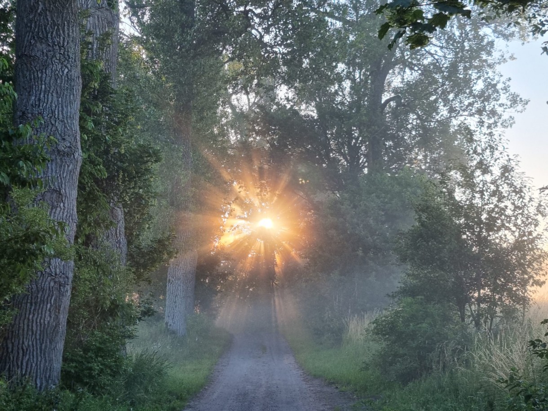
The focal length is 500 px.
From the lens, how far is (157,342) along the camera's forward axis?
850 inches

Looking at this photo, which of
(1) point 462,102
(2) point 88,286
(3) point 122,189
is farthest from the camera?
(1) point 462,102

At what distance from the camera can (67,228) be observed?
829 centimetres

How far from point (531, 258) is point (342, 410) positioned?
6902mm

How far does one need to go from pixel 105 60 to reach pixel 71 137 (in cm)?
463

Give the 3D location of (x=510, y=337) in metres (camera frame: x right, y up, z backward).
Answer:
(5.47, -3.04, -11.68)

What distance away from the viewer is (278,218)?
35594 mm

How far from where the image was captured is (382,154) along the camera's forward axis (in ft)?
112

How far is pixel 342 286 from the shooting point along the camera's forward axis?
31.8 meters

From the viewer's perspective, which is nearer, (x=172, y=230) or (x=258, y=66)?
(x=172, y=230)

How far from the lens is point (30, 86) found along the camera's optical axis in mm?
8398

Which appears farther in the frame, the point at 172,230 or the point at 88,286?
the point at 172,230

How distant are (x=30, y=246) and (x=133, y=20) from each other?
22538mm

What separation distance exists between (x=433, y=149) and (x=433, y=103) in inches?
120

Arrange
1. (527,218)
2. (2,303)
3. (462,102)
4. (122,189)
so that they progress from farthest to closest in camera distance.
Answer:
(462,102)
(527,218)
(122,189)
(2,303)

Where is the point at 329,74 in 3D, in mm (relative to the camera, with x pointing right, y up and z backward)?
(2388, 5600, -21562)

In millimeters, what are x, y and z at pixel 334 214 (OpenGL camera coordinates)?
(3686, -576, -30812)

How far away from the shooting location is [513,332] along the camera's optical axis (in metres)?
12.5

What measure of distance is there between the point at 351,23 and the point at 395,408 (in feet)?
72.1

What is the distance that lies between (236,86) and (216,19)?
116 inches

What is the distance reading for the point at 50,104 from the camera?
8438mm

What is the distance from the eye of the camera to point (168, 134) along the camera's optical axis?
943 inches
